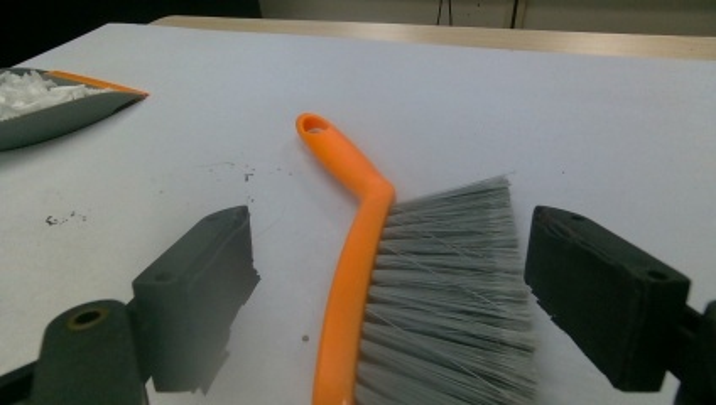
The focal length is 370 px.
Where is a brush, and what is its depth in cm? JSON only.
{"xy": [428, 343], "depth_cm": 13.6}
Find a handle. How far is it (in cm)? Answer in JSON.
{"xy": [331, 147], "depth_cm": 23.2}
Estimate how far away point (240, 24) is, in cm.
53.5
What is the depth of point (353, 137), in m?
0.26
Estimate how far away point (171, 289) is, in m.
0.06
